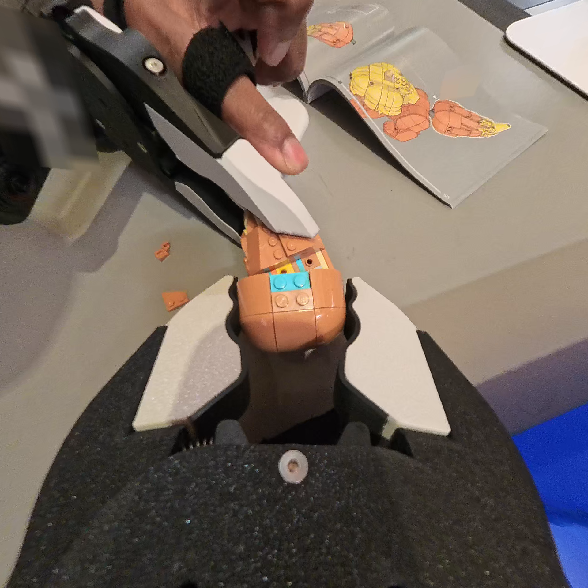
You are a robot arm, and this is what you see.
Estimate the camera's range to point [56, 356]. Maybe 0.169 m.
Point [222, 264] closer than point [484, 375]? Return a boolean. false
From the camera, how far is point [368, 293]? I'd estimate 0.112 m.
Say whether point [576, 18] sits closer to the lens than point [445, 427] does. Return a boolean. false
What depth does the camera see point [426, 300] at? Depth: 0.170 m.
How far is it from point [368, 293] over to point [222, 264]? I get 0.119 m.
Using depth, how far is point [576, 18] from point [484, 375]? Looks like 0.420 m.
